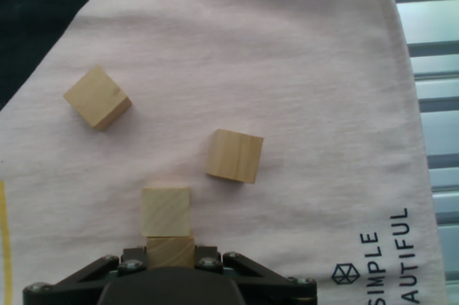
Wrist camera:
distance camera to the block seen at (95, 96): 10 inches.
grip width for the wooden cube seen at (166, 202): 1 inch.
